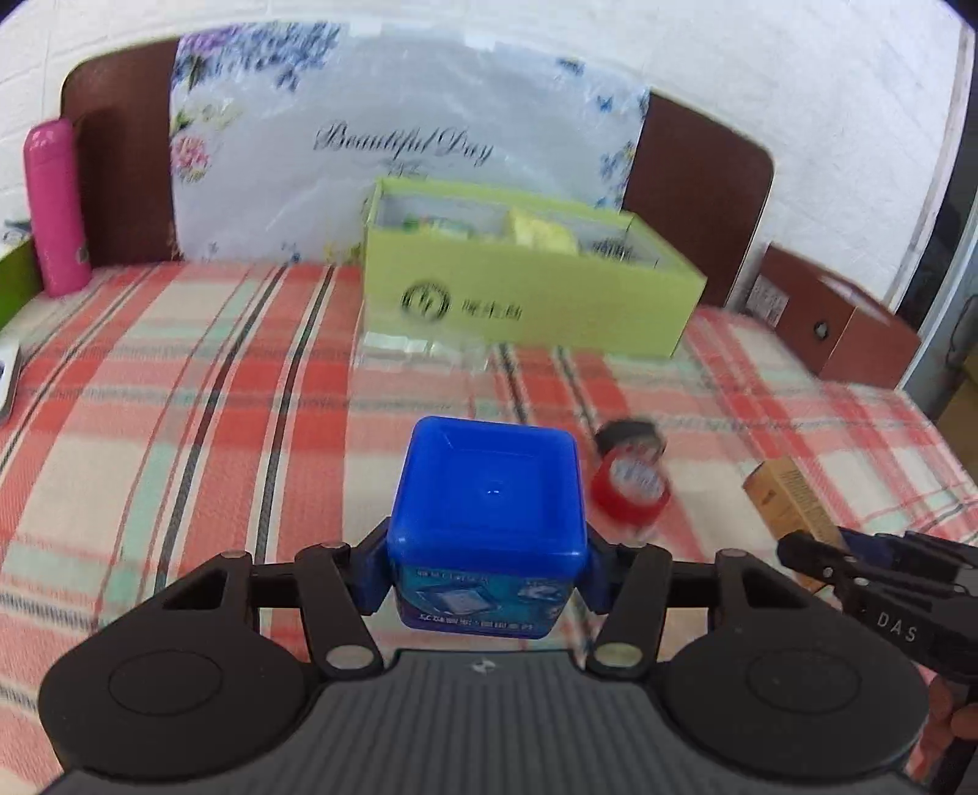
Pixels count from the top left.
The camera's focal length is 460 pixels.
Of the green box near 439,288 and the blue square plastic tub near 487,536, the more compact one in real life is the blue square plastic tub.
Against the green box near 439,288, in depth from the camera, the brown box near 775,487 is closer.
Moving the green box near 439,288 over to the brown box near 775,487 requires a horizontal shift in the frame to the right.
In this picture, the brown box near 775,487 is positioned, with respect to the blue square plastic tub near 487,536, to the right.
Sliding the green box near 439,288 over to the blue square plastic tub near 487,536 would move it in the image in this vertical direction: down.
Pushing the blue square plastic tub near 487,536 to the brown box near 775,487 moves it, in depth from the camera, farther
